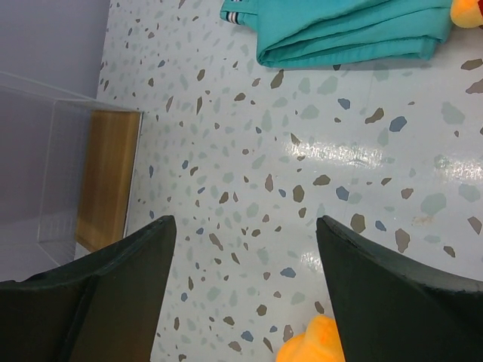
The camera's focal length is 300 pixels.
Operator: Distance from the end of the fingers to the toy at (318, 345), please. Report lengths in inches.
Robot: 5.7 inches.
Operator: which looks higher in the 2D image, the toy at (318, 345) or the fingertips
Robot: The fingertips.
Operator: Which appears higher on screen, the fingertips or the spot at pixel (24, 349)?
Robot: The fingertips.
